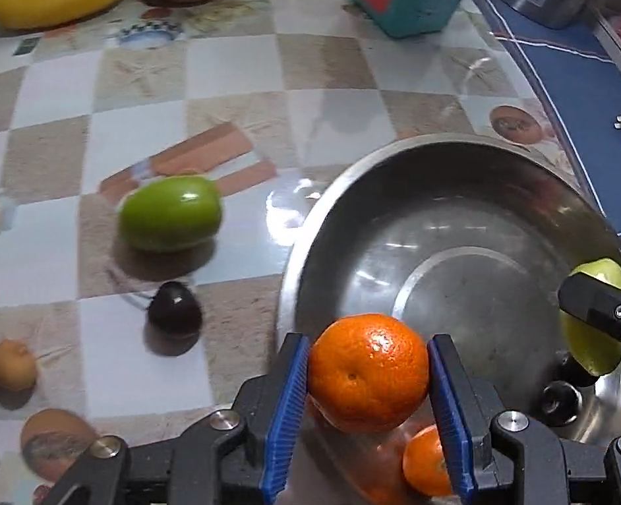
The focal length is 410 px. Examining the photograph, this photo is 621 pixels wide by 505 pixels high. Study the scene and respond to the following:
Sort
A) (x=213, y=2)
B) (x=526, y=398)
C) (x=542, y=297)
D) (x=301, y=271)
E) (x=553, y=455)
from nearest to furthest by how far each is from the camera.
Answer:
(x=553, y=455)
(x=301, y=271)
(x=526, y=398)
(x=542, y=297)
(x=213, y=2)

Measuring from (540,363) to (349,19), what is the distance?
0.30 meters

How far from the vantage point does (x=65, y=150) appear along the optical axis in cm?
21.7

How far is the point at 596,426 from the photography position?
7.41 inches

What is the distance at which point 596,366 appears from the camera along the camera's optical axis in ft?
0.47

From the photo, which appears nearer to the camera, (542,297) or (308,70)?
(542,297)

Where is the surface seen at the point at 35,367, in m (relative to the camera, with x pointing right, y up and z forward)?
(-0.140, -0.058, 0.163)

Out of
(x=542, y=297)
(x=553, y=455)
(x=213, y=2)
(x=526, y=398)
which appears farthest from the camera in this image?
(x=213, y=2)

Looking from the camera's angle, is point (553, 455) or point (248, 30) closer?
point (553, 455)

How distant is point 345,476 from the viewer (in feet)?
0.48

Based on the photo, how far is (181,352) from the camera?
18.9 cm

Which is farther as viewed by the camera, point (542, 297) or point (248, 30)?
point (248, 30)

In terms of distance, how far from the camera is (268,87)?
253mm

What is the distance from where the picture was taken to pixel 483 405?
7.8cm

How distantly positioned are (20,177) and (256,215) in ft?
0.52

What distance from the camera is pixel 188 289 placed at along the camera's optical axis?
0.20 meters

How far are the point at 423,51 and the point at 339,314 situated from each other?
0.23 meters

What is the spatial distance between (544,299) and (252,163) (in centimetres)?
20.1

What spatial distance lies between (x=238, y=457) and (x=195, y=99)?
22.7 centimetres

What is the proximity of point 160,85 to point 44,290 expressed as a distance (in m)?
0.15

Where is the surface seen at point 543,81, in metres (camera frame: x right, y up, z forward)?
(0.217, 0.163, 0.313)

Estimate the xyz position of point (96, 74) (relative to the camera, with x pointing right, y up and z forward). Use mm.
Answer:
(-156, 122, 239)

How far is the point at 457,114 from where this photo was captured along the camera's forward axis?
27.2 centimetres
